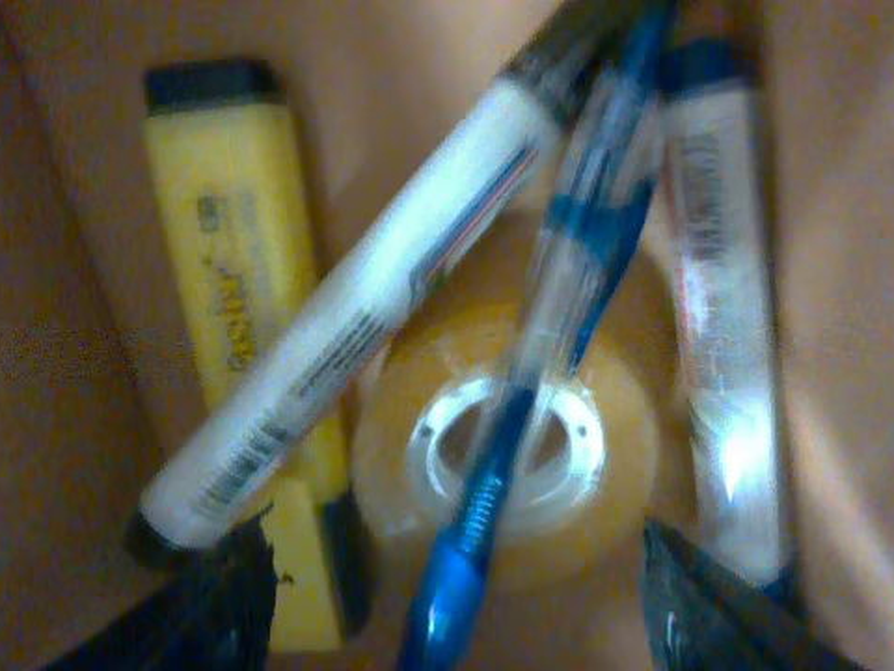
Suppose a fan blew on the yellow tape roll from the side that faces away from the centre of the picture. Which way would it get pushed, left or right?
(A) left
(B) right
(A)
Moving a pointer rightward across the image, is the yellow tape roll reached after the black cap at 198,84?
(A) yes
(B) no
(A)
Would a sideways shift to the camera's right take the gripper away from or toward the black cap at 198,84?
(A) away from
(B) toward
(A)
